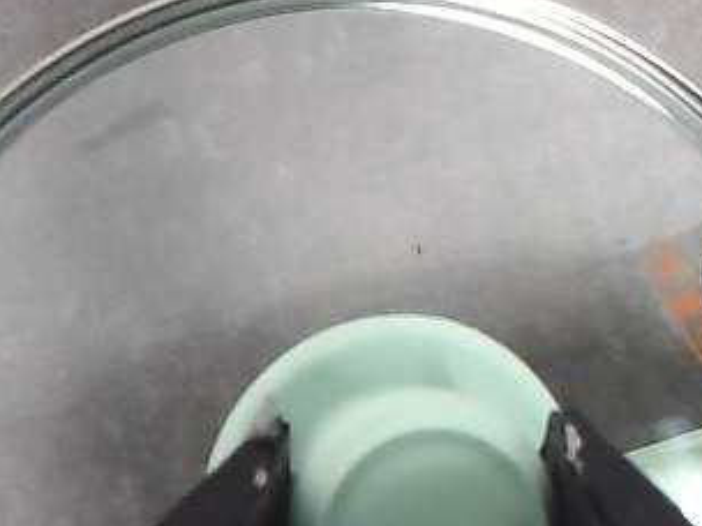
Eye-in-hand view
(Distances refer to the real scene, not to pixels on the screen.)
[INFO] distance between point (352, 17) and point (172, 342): 8.4 inches
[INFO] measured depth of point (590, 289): 14.3 inches
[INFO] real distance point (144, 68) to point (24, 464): 8.9 inches
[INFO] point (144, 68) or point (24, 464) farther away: Point (24, 464)
